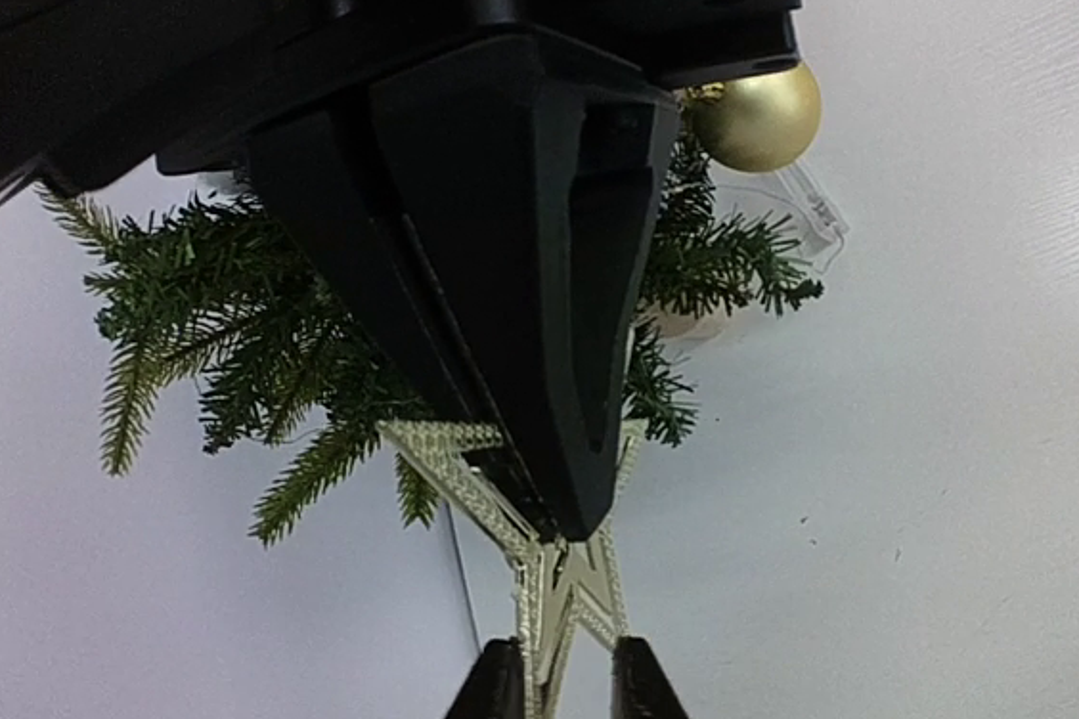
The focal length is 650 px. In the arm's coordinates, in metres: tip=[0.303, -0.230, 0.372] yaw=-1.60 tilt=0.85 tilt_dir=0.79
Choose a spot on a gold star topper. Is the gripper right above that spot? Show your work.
Gold star topper: pixel (567, 582)
Going straight down, the gripper lands at: (933, 455)
Offset right in the picture ~ -0.012 m
Offset up in the picture ~ 0.010 m (measured in the arm's xy plane; from this camera angle, the point appears below the landing spot)
Picture right, in the arm's axes = (cos(yaw), sin(yaw)) = (cos(-1.60), sin(-1.60)) = (-0.029, -1.000)
Picture up, in the arm's axes = (-sin(yaw), cos(yaw)) = (1.000, -0.029)
Move = offset right * picture right + offset up * picture up = -0.012 * (-0.029, -1.000) + 0.010 * (1.000, -0.029) = (0.010, 0.012) m
New position = tip + move = (0.303, -0.230) + (0.010, 0.012) = (0.313, -0.218) m
Length of the move = sqrt(0.010**2 + 0.012**2) = 0.016 m
Lined up (within 0.02 m)? 0.016 < 0.02, so yes
